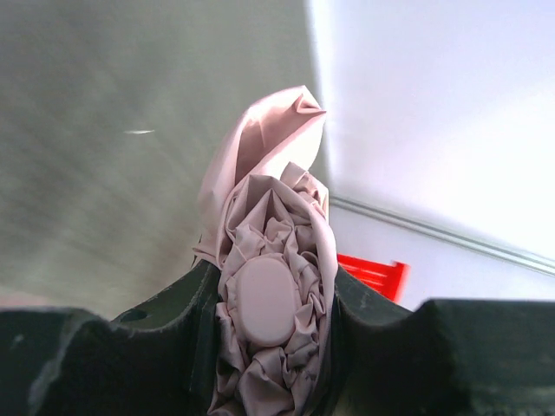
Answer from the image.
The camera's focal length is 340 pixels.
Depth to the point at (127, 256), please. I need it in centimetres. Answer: 32.0
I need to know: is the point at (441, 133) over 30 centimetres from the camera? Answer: yes
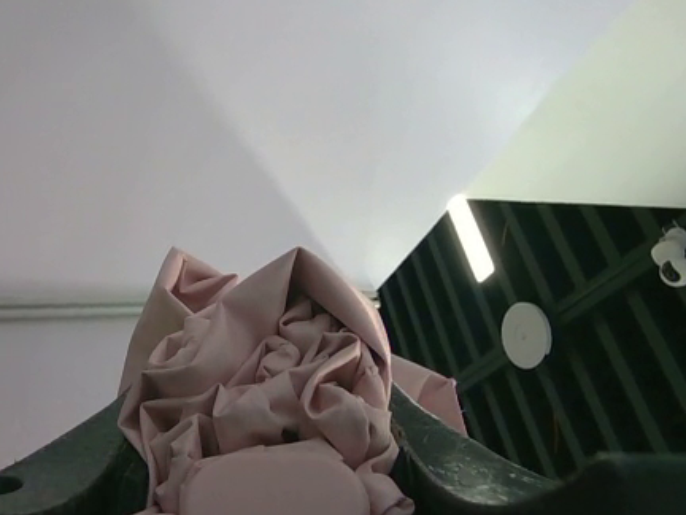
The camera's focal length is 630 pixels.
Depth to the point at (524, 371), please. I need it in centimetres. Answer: 230.1
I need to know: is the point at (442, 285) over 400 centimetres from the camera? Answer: no
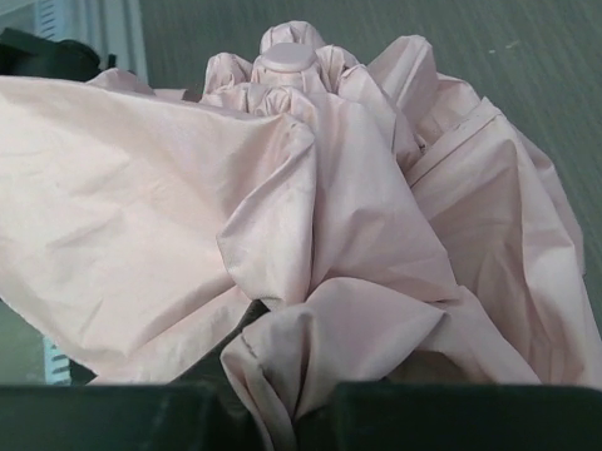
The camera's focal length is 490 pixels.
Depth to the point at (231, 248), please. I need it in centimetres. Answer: 11.3
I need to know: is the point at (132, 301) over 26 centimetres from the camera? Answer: no
